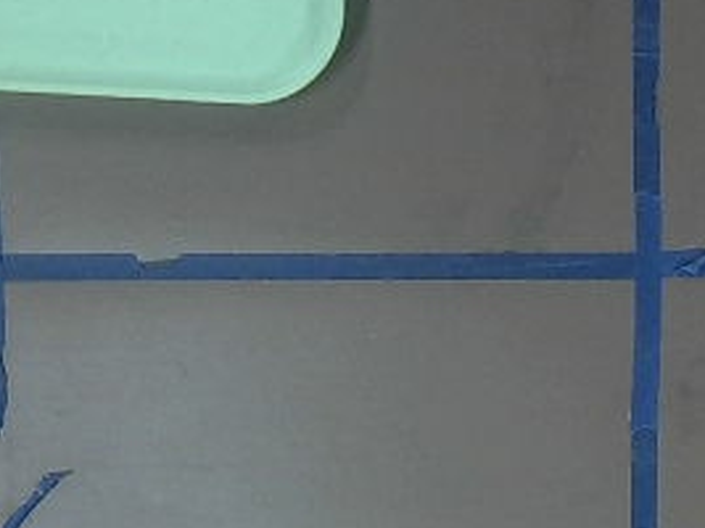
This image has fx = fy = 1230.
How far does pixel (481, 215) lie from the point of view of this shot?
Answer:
about 0.46 m
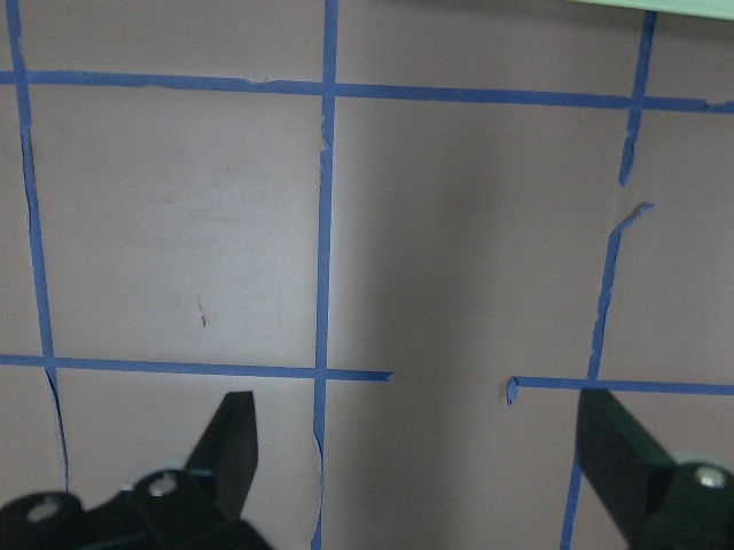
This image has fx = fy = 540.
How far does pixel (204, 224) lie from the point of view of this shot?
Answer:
about 0.44 m
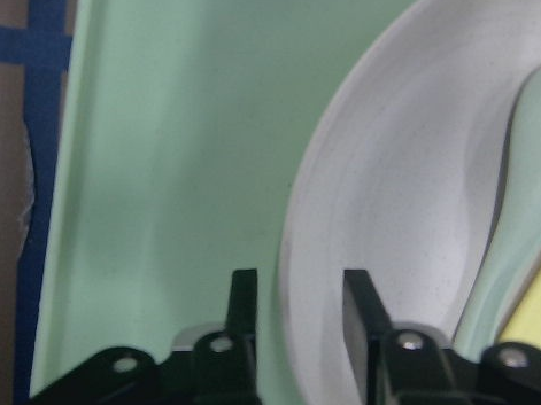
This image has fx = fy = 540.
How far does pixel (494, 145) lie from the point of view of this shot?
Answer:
about 0.19 m
